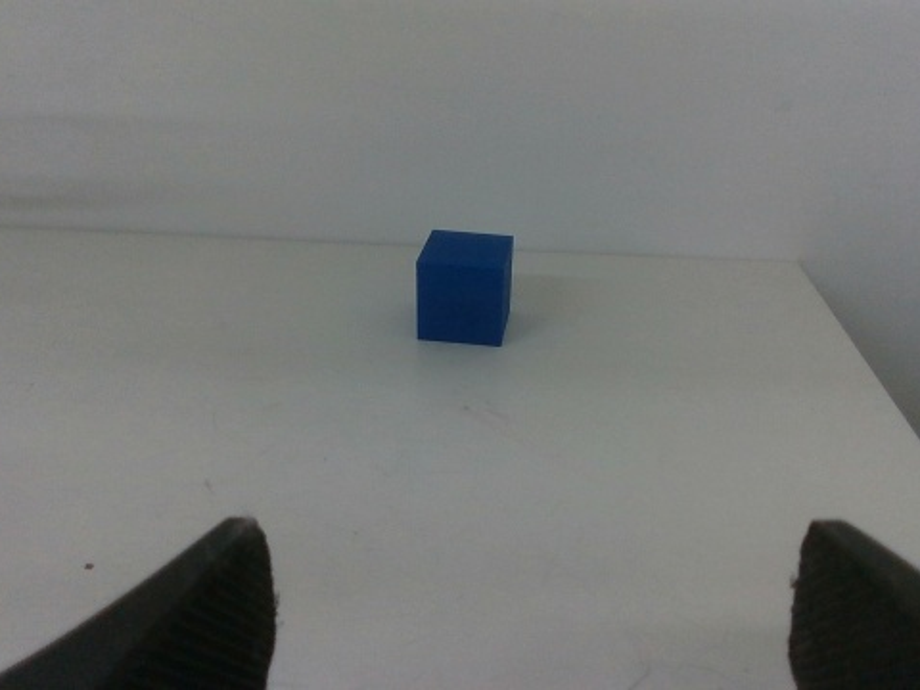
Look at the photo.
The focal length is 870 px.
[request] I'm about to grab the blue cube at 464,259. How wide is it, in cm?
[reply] 5.2 centimeters
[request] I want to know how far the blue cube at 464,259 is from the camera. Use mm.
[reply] 487 millimeters
